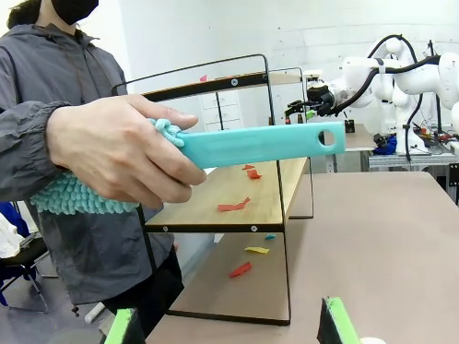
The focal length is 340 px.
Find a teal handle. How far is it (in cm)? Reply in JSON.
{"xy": [260, 144], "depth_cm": 25.8}
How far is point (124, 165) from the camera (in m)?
0.26
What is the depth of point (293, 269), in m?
0.59
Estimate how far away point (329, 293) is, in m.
0.51
